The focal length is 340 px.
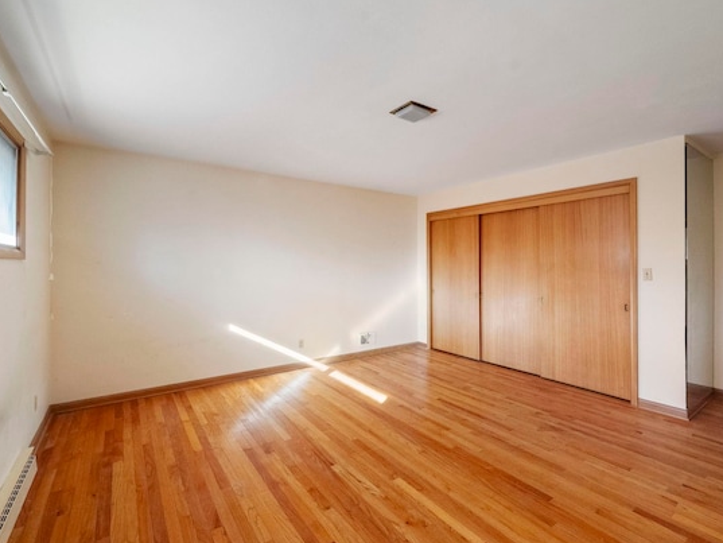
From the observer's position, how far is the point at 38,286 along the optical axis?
2.86m

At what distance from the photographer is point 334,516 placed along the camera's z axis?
71.2 inches

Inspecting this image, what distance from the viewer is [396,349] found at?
541 cm

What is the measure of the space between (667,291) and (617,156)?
4.54 ft

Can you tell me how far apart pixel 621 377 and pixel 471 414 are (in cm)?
162

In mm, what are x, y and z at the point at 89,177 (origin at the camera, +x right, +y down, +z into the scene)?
(-2608, -908, 3465)

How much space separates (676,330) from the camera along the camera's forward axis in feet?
9.37

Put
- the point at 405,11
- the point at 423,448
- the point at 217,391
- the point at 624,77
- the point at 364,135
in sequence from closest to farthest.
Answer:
the point at 405,11
the point at 624,77
the point at 423,448
the point at 364,135
the point at 217,391

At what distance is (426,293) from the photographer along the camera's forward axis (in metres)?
5.56

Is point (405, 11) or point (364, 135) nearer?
point (405, 11)

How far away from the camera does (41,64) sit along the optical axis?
2.09 m

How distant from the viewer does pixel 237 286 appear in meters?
4.17

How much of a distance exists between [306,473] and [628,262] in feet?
11.3

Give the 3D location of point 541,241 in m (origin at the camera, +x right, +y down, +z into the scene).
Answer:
(2.17, -0.35, 3.92)

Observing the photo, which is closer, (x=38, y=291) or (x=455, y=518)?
(x=455, y=518)

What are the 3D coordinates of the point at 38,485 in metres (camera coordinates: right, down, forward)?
(-1.96, 1.31, 2.19)

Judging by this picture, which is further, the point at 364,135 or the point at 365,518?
the point at 364,135

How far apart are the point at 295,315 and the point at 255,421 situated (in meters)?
1.69

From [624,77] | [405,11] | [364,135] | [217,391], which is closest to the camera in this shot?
[405,11]

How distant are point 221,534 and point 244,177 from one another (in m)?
3.55

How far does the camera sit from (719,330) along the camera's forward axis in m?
3.26

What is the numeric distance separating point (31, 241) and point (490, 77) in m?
3.43

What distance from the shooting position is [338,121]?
2.75 m
